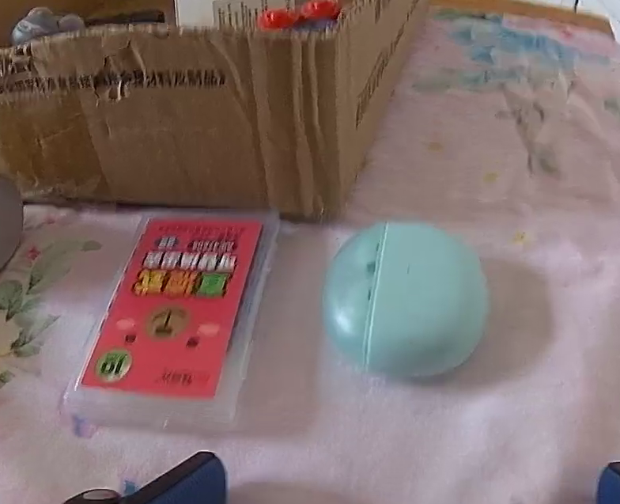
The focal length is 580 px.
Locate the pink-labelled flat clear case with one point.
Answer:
(172, 313)

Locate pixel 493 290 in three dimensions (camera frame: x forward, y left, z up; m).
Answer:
(0.193, -0.061, -0.013)

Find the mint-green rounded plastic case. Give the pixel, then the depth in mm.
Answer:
(405, 297), 170 mm

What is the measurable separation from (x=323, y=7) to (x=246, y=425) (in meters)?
0.192

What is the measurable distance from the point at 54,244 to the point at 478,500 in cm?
18.7

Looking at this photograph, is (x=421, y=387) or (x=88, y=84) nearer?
(x=421, y=387)

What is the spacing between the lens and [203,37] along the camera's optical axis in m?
0.177

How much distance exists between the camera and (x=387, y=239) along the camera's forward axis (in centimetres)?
18.8

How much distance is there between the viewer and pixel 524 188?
0.233 meters

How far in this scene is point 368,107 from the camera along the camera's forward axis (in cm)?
23.1

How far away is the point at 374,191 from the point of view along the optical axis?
0.237 m

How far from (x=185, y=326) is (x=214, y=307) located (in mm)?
11

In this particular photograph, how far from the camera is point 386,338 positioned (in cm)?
16.3

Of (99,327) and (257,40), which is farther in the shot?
(99,327)

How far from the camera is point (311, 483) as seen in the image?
150mm

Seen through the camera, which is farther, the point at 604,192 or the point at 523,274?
the point at 604,192

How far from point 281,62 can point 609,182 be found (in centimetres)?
15.1

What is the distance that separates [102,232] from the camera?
23.3 cm

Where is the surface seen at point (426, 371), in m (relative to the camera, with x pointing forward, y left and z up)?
(0.164, -0.033, -0.034)
